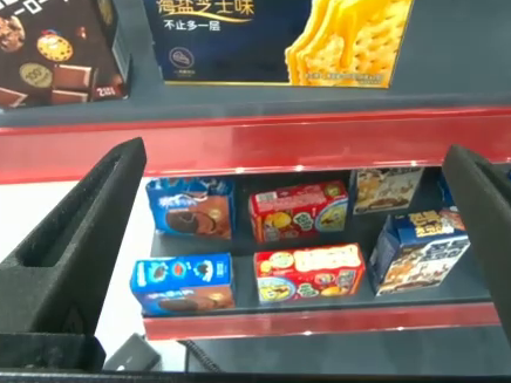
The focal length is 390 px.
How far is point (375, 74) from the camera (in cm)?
26.7
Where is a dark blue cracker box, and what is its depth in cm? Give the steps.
Pixel: (182, 285)
Endpoints: (132, 289), (232, 281)
Size in the image = √((232 - 132)² + (289 - 281)²) = 100 px
Actual size ≈ 13.7 cm
Depth = focal length · actual size / size in the image = 390 · 13.7 / 100 = 53.4 cm
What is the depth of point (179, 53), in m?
0.27
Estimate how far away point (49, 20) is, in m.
0.23
